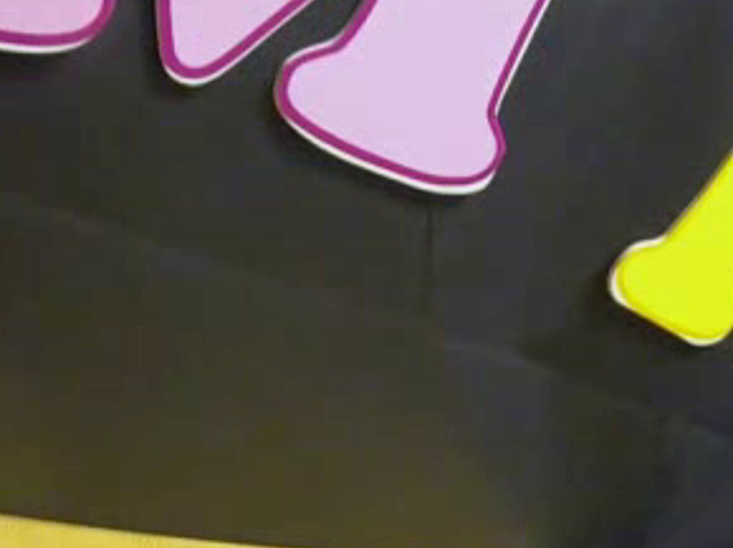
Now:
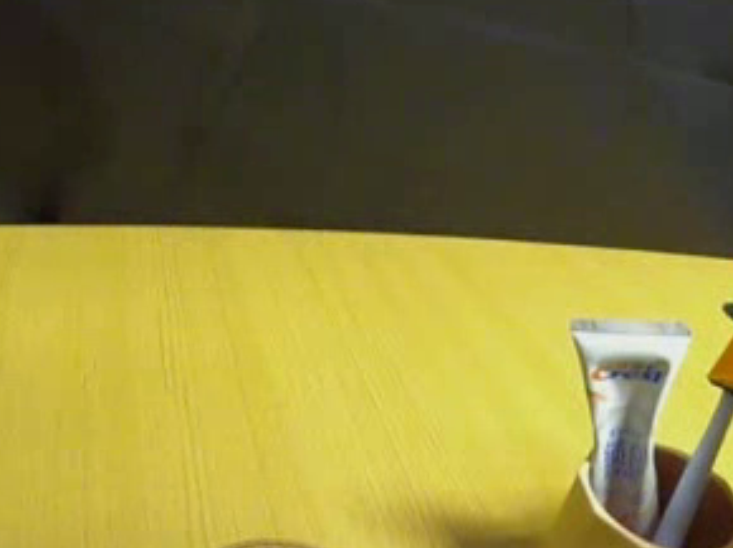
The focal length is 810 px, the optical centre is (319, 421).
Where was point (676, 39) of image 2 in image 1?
[486, 303]
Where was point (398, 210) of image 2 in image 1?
[69, 497]
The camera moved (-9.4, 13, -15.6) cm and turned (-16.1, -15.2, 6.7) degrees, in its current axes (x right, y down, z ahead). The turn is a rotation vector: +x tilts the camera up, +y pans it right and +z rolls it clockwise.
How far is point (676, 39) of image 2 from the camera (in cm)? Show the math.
Same point in image 1: (486, 303)
Lens distortion: too large to triangulate
Estimated depth ~ 58.4 cm
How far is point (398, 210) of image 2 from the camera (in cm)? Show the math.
Same point in image 1: (69, 497)
Lens distortion: too large to triangulate
Estimated depth ~ 69.6 cm
